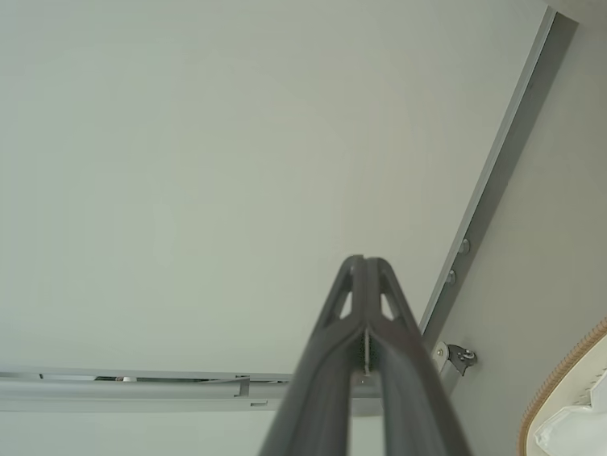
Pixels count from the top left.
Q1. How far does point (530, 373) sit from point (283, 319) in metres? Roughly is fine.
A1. 0.51 meters

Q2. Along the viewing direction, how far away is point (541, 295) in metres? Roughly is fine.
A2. 0.64 meters

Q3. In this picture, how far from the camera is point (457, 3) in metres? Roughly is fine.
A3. 0.58 meters

